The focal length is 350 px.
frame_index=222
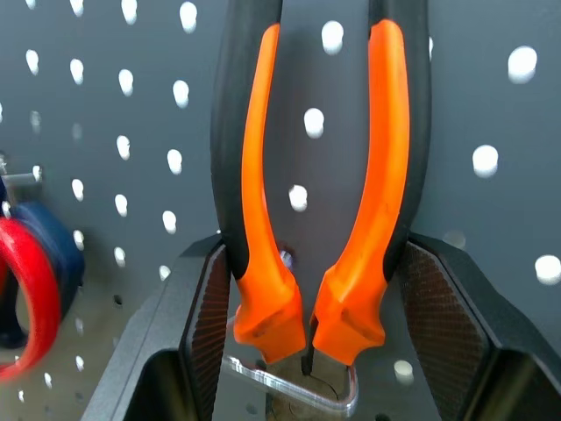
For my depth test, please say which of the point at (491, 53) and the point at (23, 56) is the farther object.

The point at (23, 56)

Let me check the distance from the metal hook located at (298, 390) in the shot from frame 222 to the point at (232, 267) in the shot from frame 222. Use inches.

Around 2.4 in

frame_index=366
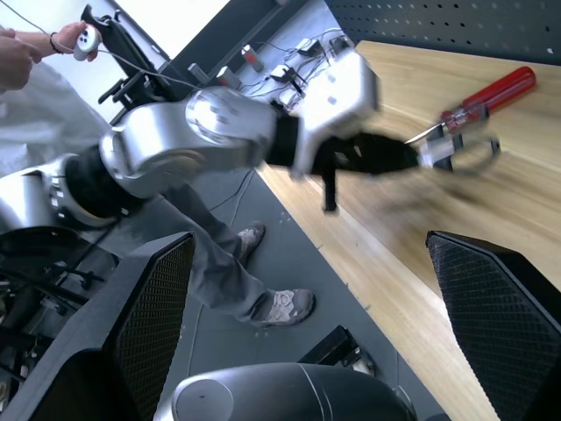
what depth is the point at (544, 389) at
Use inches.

Around 2.4 in

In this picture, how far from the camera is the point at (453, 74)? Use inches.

Around 16.3 in

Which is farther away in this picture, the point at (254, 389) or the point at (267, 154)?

The point at (254, 389)

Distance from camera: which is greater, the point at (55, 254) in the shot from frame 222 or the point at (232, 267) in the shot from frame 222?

The point at (55, 254) in the shot from frame 222

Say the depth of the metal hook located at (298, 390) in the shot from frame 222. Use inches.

Around 4.7 in

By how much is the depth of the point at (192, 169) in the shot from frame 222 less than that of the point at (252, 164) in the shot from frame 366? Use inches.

6.4 in

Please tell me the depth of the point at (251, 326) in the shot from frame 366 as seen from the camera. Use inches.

Around 49.1 in

